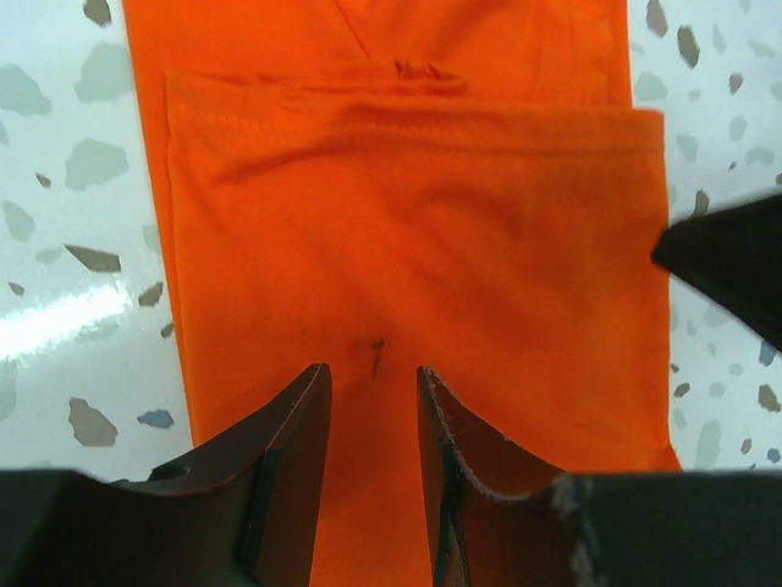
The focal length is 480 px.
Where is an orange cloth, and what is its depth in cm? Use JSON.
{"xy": [373, 214], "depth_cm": 18.5}
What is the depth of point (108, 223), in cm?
16.8
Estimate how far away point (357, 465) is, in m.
0.184
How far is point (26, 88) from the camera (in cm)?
16.1
